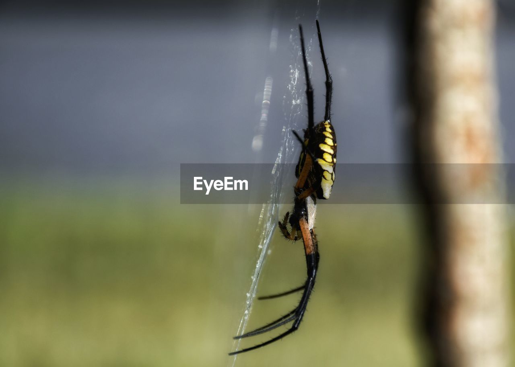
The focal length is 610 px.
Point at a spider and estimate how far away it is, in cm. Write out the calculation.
Position in the image: (306, 197)
Endpoints: (283, 336), (316, 22)
Span in the image = sqrt((316 - 283)**2 + (336 - 22)**2) = 316 px
Actual span ~ 6.2 cm
Distance = focal length * actual span / span in the image = 610 * 6.2 / 316 = 12.0 cm
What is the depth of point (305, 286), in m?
0.130
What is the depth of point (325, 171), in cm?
11.4
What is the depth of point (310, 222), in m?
0.131
